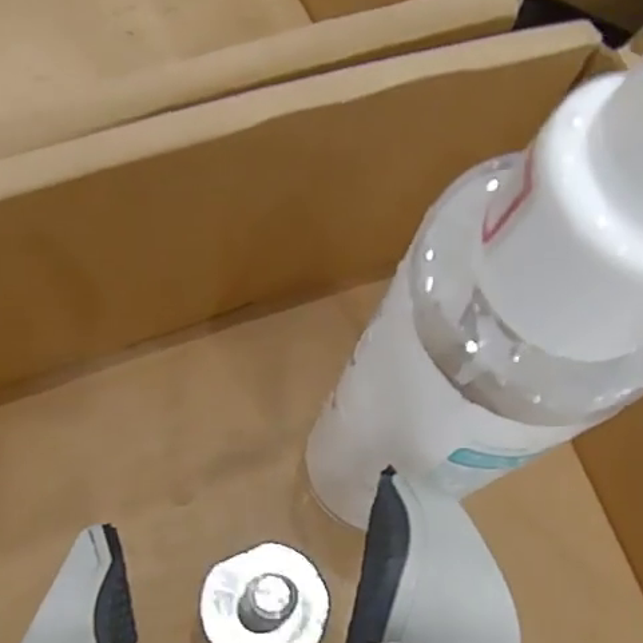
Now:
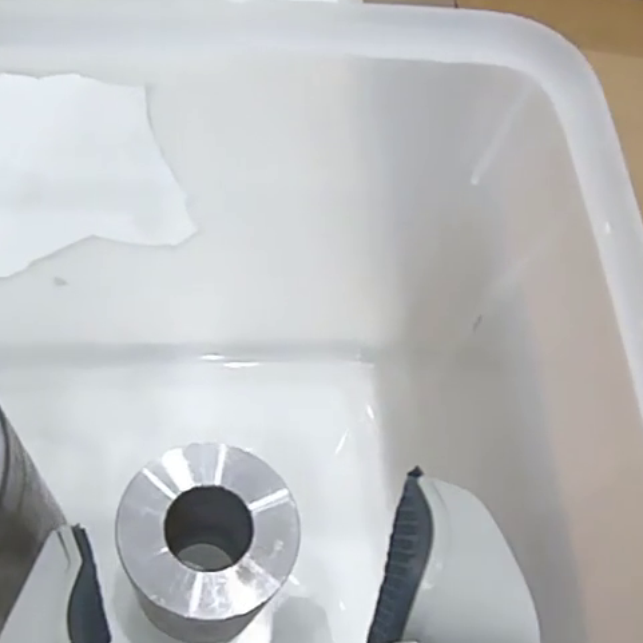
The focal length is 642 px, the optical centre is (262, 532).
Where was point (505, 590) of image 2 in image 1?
moved
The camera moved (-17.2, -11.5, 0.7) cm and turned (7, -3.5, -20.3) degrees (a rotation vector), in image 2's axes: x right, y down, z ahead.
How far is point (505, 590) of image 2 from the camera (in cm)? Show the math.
Match in image 1: it moved, so can't triangulate
Depth ≈ 9.9 cm
